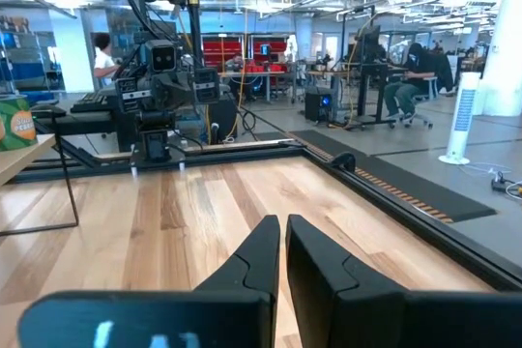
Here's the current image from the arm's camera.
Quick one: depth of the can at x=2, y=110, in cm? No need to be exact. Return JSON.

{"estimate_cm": 35}

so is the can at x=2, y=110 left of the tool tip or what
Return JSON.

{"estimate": true}

